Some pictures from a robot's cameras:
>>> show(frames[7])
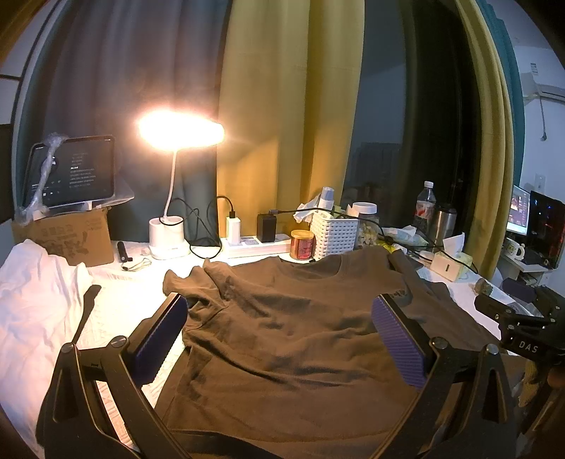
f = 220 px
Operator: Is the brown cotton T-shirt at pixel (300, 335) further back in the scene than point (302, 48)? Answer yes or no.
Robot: No.
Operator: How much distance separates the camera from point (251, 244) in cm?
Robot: About 52.1 cm.
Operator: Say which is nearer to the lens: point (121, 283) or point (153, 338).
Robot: Point (153, 338).
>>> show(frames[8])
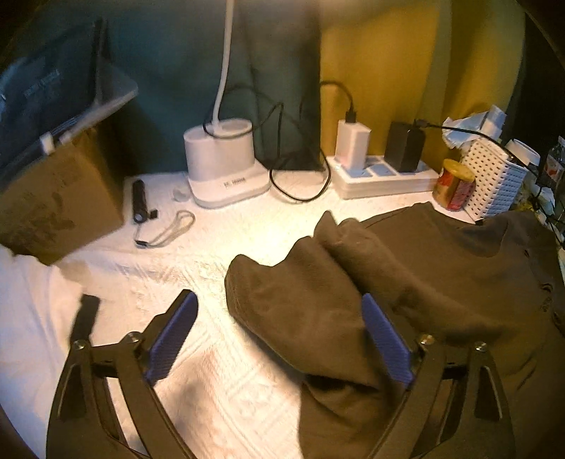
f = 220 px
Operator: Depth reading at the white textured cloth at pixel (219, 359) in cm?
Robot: About 13.0 cm.
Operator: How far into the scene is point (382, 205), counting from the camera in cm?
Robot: About 25.3 cm.
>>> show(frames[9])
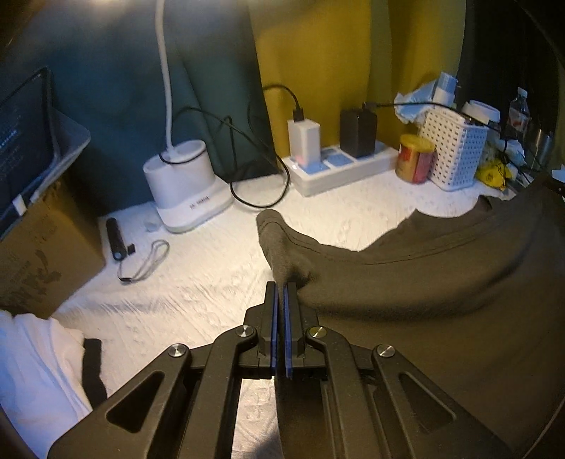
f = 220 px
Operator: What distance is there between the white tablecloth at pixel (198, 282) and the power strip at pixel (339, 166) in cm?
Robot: About 22.1 cm.
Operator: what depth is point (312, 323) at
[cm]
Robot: About 9.1 cm.
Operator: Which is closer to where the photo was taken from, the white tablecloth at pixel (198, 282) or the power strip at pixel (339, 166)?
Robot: The white tablecloth.
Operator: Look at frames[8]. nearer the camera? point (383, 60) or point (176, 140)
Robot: Point (383, 60).
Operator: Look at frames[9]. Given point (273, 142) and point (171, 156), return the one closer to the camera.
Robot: Point (171, 156).
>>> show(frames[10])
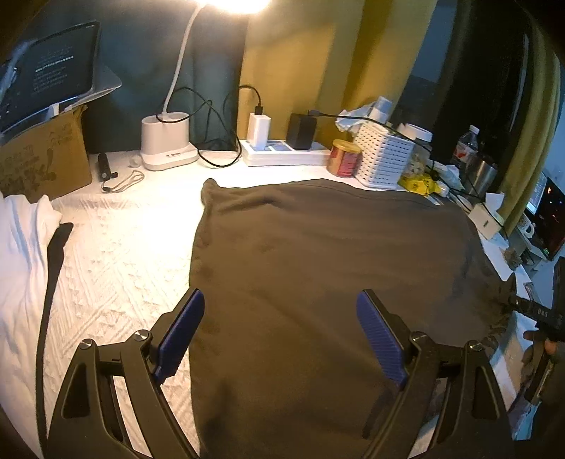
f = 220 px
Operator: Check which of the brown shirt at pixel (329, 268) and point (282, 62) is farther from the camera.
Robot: Point (282, 62).
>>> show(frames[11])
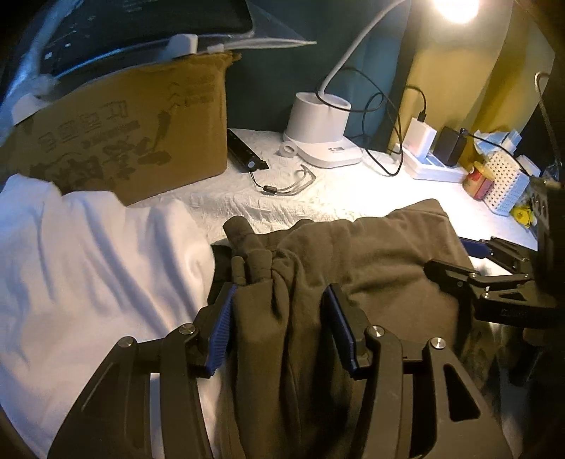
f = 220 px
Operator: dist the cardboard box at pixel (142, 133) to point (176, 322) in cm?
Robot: About 14.3 cm.
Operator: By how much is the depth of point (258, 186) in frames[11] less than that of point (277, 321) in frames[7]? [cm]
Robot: 8.8 cm.
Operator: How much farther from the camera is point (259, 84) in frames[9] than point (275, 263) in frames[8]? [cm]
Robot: 3.7 cm.
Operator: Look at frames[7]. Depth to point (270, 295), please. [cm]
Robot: About 32.9 cm.
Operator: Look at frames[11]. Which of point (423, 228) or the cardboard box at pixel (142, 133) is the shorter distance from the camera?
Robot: The cardboard box at pixel (142, 133).
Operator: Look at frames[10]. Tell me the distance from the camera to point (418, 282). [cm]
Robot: About 22.1 cm.
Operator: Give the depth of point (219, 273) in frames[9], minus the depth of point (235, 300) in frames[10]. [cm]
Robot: 3.2 cm.
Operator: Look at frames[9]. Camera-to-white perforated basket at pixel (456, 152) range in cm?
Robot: About 21.2 cm.
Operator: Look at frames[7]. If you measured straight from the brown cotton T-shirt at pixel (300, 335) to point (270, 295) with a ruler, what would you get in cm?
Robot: About 8.0 cm.
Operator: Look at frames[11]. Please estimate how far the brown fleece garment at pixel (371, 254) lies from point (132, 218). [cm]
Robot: About 16.9 cm.
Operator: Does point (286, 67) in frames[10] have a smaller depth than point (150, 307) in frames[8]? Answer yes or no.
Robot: No.
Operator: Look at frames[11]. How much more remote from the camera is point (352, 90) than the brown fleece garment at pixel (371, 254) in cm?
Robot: About 11.0 cm.
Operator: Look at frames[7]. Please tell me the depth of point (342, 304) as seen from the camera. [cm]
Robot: About 35.4 cm.
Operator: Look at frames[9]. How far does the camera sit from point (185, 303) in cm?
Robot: About 17.7 cm.
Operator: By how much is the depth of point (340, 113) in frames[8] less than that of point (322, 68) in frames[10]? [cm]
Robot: 5.5 cm.
